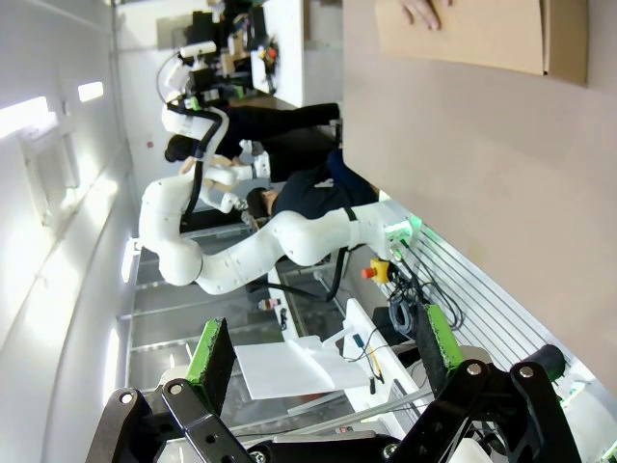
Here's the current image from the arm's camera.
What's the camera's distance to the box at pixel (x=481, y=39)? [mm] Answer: 341 millimeters
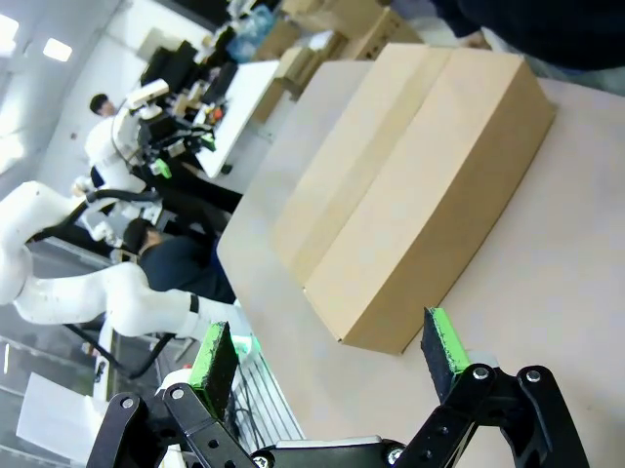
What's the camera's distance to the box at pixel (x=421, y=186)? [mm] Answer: 332 millimeters
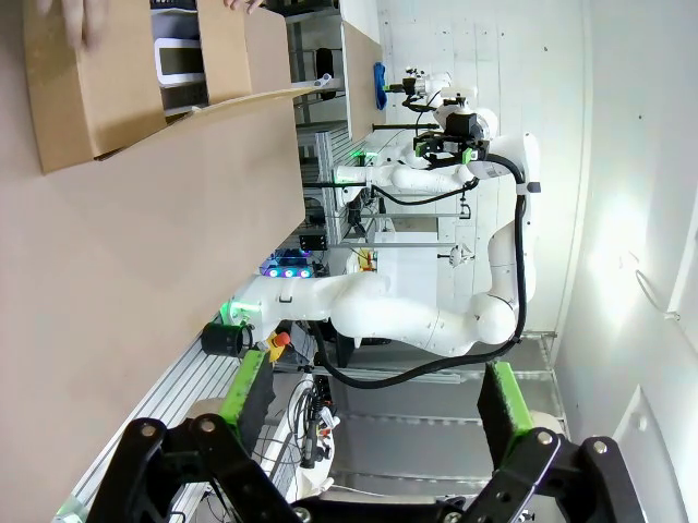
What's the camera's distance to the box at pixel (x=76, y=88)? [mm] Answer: 273 millimeters
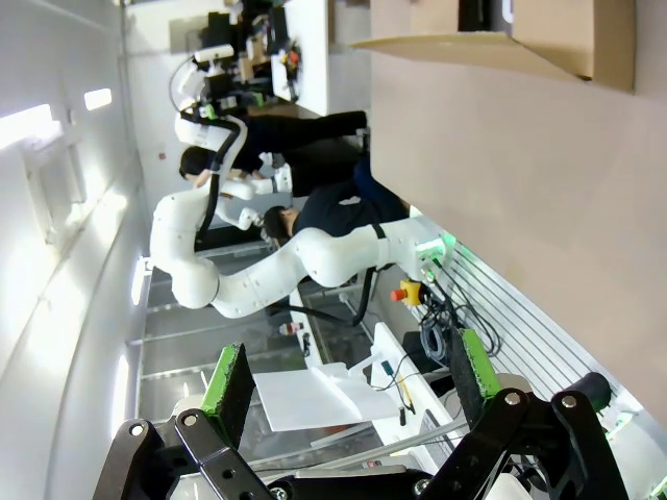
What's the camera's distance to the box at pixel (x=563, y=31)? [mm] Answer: 278 millimeters
